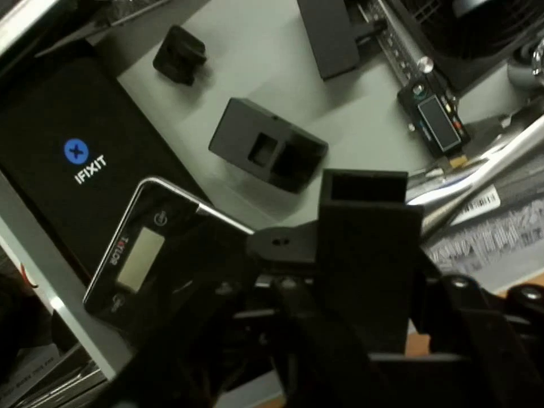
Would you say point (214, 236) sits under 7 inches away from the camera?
No
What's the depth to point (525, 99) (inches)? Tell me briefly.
Approximately 12.3 inches.
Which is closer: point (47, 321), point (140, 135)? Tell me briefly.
Point (140, 135) is closer to the camera.
